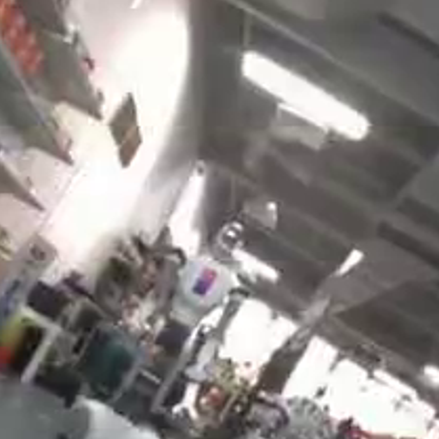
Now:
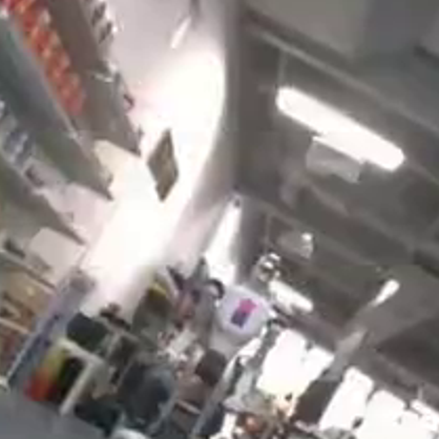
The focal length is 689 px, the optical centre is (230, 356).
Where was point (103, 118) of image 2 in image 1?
[62, 80]
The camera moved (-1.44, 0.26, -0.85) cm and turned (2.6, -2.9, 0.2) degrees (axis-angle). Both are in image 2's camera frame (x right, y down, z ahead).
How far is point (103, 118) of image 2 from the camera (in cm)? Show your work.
Match in image 1: (62, 80)
Lens distortion: small
Without the rotation = (62, 80) rotated by (-2.6, 2.9, -0.2) degrees = (100, 119)
Parallax in x = 100 - 103 = -3 px, too small to triangulate
Depth by eye ≈ 417.5 cm
